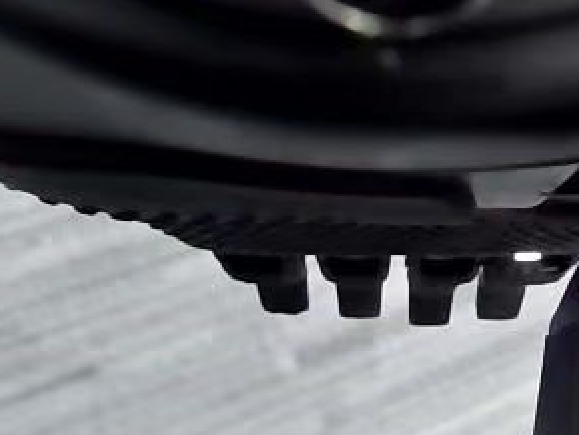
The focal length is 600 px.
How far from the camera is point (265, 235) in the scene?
0.282 ft

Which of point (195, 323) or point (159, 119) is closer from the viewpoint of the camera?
point (159, 119)

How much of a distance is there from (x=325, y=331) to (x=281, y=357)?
0.163 ft

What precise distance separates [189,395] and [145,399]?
38 millimetres

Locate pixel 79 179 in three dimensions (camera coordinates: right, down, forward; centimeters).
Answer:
(-2.2, -0.3, 7.0)

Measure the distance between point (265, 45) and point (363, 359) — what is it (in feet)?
1.787

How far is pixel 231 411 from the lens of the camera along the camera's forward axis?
21.65 inches

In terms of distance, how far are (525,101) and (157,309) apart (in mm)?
552

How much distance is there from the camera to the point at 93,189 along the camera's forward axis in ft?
0.236

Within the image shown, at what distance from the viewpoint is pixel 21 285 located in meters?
0.579

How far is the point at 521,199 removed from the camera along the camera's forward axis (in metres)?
0.064

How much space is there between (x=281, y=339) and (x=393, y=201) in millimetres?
518

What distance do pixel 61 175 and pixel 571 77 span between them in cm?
5.1

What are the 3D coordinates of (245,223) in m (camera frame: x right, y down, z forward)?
(-0.006, 0.001, 0.081)

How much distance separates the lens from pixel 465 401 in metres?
0.565

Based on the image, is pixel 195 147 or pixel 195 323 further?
pixel 195 323

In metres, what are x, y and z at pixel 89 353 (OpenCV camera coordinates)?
(-0.178, 0.124, 0.562)

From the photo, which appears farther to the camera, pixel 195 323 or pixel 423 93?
pixel 195 323

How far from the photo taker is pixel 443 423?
1.831 feet

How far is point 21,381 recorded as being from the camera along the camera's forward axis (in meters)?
0.552

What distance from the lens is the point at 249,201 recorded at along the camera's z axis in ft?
0.236
